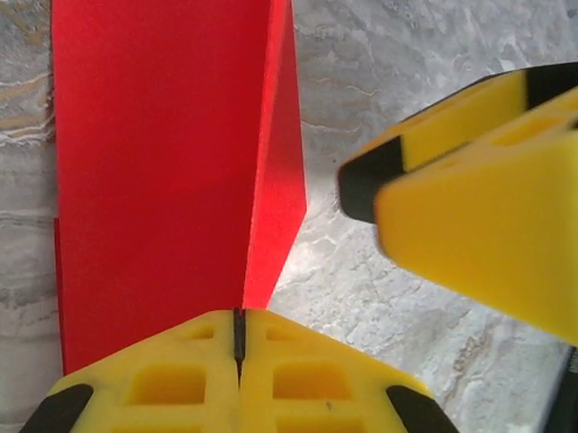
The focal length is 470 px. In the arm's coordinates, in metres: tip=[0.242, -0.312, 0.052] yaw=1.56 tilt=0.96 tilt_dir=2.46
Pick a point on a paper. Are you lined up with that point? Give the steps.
Paper: at (161, 116)
Spot straight below the gripper: (141, 325)
Offset right in the image ≈ 0.002 m
Offset up in the image ≈ 0.057 m
Image right, in the arm's axes = (cos(yaw), sin(yaw)) = (cos(1.56), sin(1.56)) = (0.011, 1.000)
Image up, in the arm's axes = (-sin(yaw), cos(yaw)) = (-1.000, 0.011)
Move = offset right × image right + offset up × image up = 0.002 × (0.011, 1.000) + 0.057 × (-1.000, 0.011) = (-0.057, 0.003) m
Goal = tip + move = (0.242, -0.312) + (-0.057, 0.003) = (0.185, -0.309) m
Length of the move = √((-0.057)² + 0.003²) = 0.057 m
Lined up (within 0.02 m)? 0.057 ≥ 0.02, so no
